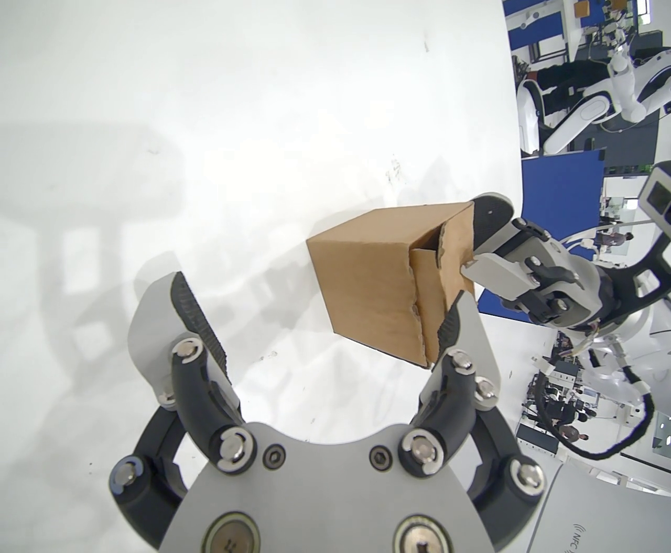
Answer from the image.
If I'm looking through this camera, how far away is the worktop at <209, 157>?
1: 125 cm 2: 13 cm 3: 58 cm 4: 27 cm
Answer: 2: 13 cm
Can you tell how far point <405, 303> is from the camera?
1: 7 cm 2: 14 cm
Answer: 2: 14 cm
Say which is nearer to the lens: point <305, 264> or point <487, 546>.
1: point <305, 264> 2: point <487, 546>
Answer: 2: point <487, 546>
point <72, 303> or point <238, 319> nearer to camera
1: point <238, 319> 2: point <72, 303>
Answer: 2: point <72, 303>
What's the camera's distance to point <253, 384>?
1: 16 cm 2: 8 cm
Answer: 1: 16 cm
